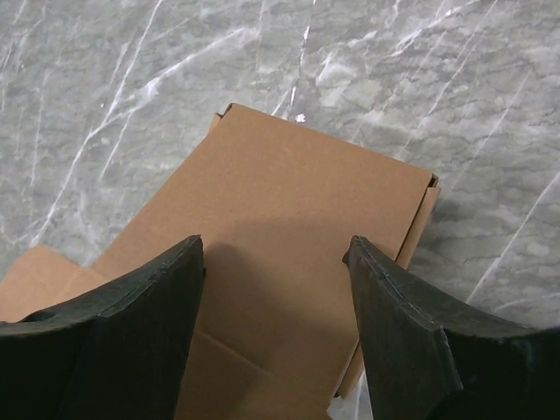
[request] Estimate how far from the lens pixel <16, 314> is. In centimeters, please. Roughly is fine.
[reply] 15 cm.
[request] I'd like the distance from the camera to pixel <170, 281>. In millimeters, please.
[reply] 107 mm.
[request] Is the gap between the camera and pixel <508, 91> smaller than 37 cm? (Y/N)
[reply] Y.
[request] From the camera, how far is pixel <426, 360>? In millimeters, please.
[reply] 64 mm.
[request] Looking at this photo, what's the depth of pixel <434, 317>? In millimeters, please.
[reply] 75 mm.
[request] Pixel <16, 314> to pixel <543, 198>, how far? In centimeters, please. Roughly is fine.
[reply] 25 cm.
